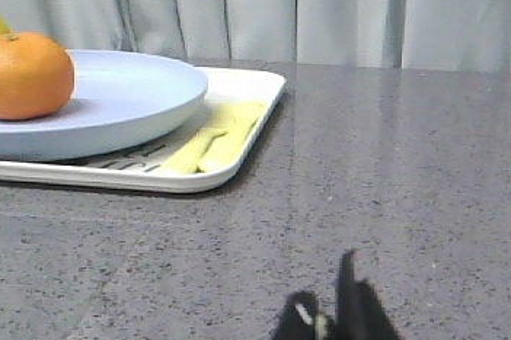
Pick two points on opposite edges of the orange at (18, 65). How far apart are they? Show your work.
Real size ~ 6.4 cm
Opposite edges: (18, 32), (18, 119)
Size in the image = 119 - 32 = 87 px
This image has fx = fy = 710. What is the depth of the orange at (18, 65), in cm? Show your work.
Depth = focal length * real size / size in the image = 710 * 6.4 / 87 = 52.2 cm
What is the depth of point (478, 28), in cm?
74.5
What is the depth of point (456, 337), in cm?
30.4
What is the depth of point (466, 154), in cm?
51.4
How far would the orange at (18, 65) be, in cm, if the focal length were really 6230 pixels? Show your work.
Depth = focal length * real size / size in the image = 6230 * 6.4 / 87 = 458.3 cm
